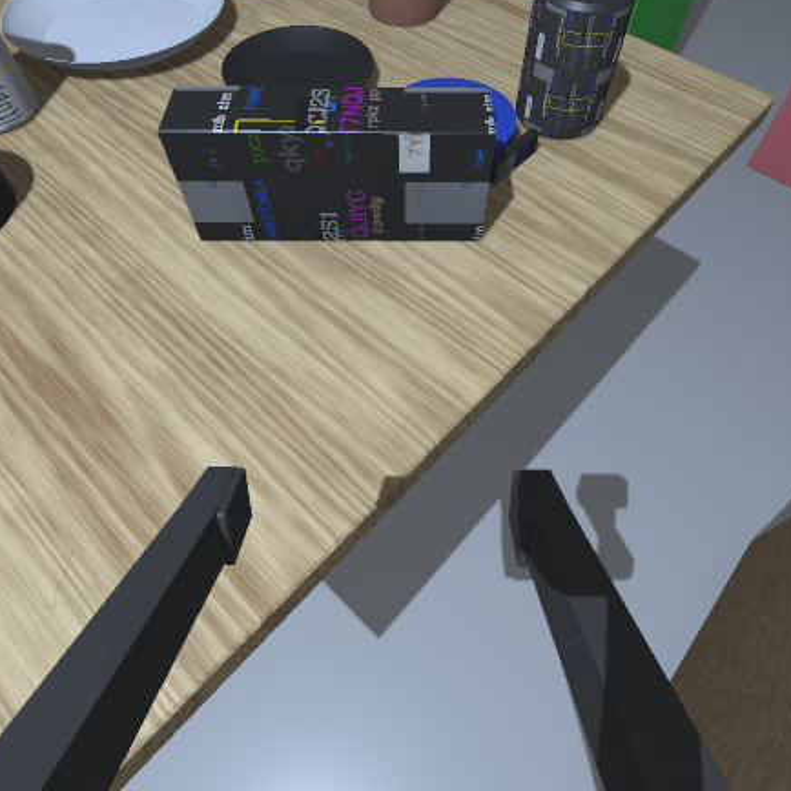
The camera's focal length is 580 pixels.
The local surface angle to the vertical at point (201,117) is 90°.
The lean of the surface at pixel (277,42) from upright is 62°.
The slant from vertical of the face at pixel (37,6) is 53°.
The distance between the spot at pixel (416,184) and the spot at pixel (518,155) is 4.9 in.
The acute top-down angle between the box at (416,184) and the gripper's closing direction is 1°.
